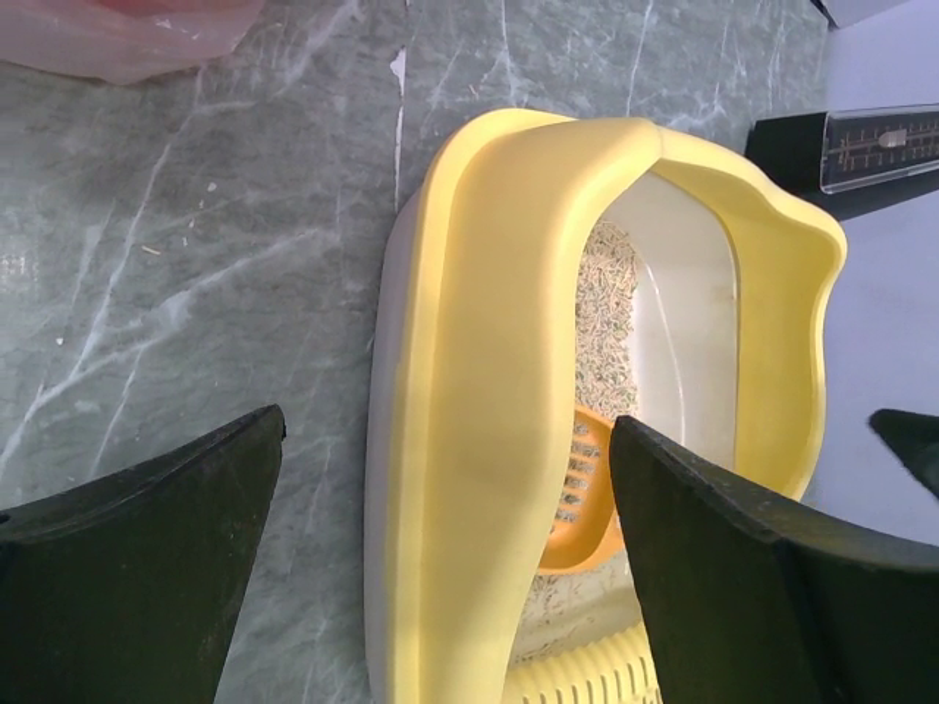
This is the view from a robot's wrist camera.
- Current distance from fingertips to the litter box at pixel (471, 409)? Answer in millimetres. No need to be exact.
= 89
